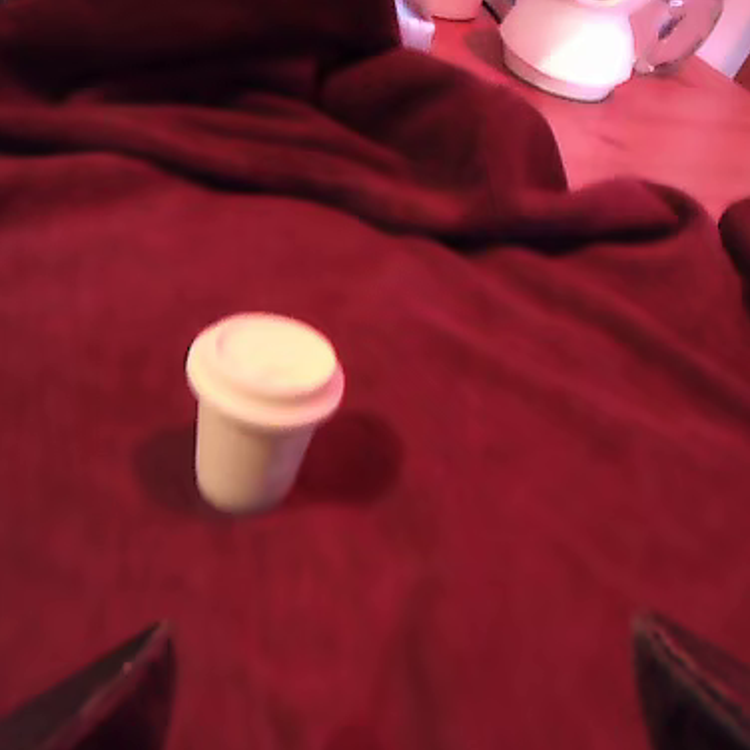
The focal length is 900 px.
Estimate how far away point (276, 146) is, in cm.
34.4
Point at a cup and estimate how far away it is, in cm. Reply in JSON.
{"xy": [264, 374], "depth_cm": 19.7}
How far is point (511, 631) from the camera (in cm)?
21.4
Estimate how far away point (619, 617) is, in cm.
22.6
